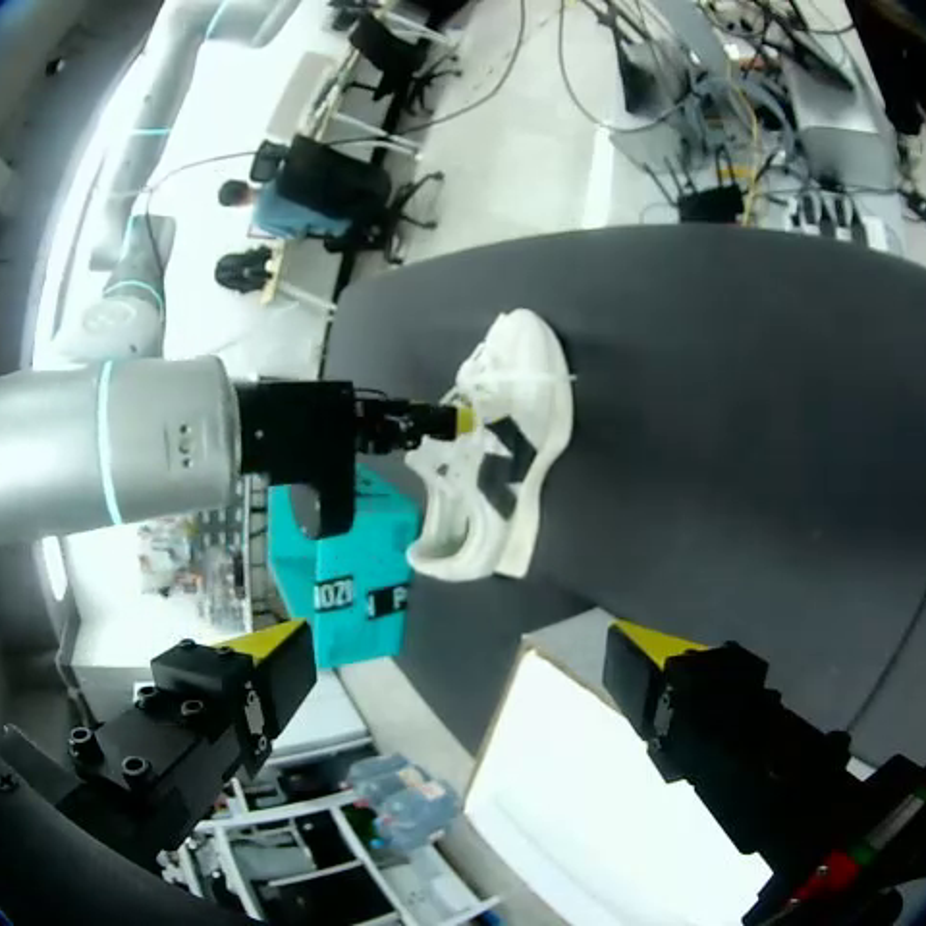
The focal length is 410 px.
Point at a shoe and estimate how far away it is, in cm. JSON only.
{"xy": [485, 477], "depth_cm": 40.0}
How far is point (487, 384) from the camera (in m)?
0.381
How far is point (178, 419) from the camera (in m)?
0.172
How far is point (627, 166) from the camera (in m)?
0.987
